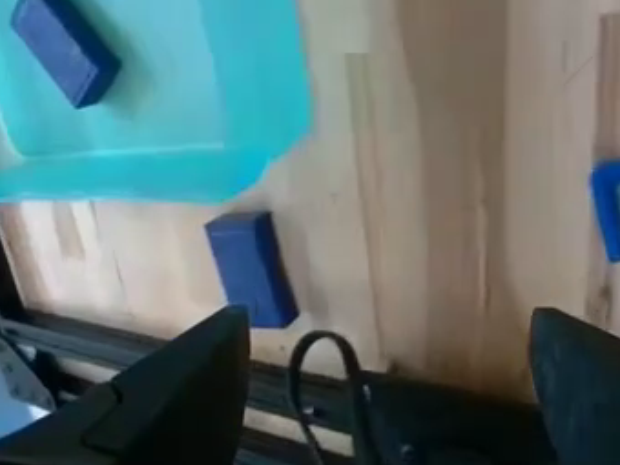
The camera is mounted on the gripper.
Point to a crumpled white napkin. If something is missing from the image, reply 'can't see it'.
can't see it
